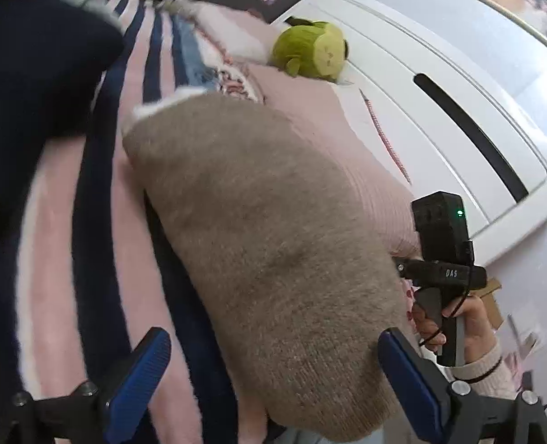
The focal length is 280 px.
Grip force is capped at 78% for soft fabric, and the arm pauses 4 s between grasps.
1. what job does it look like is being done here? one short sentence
Someone seems to be handling a brownish piece of soft fabric over a bed with hand-held grippers.
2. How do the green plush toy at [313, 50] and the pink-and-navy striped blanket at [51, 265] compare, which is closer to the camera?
The pink-and-navy striped blanket
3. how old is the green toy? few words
can't tell from a photo
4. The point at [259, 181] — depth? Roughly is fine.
16 cm
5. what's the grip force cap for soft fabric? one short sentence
The grip force cap is 78%.
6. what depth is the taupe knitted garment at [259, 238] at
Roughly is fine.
15 cm
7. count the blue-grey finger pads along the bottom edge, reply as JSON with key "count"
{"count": 2}
